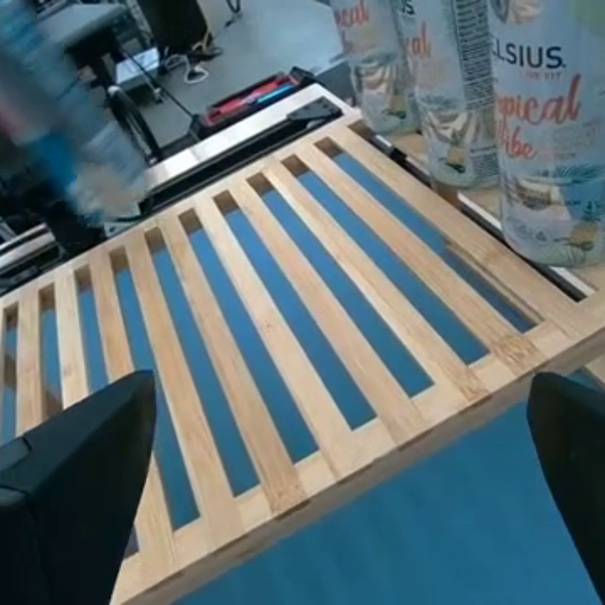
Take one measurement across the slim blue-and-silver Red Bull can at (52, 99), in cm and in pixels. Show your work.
Physical span ≈ 5.0 cm
Endpoints: (9, 135), (76, 79)
Apparent span = sqrt((76 - 9)^2 + (135 - 79)^2) = 87 px
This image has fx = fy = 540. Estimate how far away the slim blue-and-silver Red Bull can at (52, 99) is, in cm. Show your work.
Distance from the camera = focal length * physical span / apparent span = 540 * 5.0 / 87 = 31.0 cm
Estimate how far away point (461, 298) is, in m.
0.245
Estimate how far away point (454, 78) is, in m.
0.248
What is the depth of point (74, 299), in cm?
34.9
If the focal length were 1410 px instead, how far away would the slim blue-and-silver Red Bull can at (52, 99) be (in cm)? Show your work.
Distance from the camera = focal length * physical span / apparent span = 1410 * 5.0 / 87 = 81.0 cm
